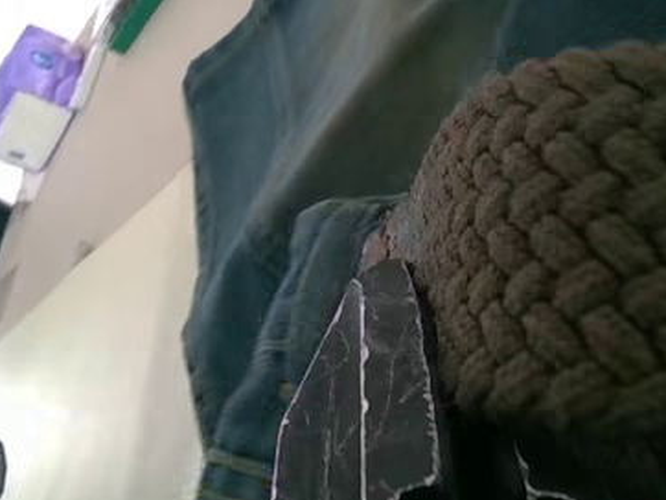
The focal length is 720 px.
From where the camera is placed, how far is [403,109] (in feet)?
0.69

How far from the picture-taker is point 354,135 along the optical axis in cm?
22.7

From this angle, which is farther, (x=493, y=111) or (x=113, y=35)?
(x=113, y=35)

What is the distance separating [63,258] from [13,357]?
0.10m

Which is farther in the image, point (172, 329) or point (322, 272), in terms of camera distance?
point (172, 329)

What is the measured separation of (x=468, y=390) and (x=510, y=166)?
2.1 cm

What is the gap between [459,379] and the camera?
65mm

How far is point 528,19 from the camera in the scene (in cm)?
17.1

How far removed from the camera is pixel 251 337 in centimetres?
24.4

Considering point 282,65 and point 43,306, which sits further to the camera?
point 43,306

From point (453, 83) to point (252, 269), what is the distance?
10.1cm

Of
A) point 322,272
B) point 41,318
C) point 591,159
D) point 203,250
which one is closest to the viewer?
point 591,159

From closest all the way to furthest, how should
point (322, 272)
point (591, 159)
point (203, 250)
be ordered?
1. point (591, 159)
2. point (322, 272)
3. point (203, 250)

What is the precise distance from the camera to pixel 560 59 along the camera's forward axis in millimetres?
65

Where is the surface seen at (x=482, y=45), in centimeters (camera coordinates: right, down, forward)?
(4.1, -5.5, 18.8)

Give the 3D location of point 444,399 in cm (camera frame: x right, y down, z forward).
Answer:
(1.0, 1.4, 6.6)

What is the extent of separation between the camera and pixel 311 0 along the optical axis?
311mm

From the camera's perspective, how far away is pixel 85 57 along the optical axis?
0.78 metres

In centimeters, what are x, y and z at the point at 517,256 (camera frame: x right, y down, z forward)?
(1.6, 0.1, 6.2)

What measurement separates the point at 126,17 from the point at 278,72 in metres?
0.34

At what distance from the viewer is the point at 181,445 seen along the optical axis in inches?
11.53
